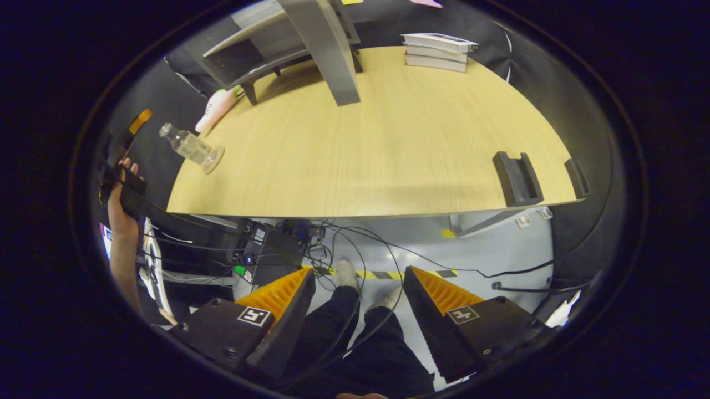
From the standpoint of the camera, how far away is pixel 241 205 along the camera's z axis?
24.8cm

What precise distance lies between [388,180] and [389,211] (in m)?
0.04

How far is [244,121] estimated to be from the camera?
36.0 cm

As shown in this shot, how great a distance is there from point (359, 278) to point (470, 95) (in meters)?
1.05

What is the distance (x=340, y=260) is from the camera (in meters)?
1.01

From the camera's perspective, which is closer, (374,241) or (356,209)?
(356,209)

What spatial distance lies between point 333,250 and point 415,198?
3.126ft

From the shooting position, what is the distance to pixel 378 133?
9.34 inches

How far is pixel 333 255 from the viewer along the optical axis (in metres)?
1.04

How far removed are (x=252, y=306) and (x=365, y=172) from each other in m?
0.20

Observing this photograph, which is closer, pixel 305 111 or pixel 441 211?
pixel 441 211

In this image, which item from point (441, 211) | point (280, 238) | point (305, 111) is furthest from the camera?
point (280, 238)

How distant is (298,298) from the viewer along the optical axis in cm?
9.4

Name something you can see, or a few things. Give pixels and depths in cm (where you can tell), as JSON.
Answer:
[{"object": "bottle", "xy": [191, 148]}, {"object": "floor", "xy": [499, 249], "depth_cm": 75.3}, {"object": "cabinet door", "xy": [327, 55]}]

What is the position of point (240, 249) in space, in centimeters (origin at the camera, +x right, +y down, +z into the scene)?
(-47.8, 21.0, 59.4)

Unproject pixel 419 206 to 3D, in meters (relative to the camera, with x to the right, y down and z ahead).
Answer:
(0.068, 0.003, 0.186)

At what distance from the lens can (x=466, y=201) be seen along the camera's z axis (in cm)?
17.4

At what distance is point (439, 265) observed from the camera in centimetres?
84.6
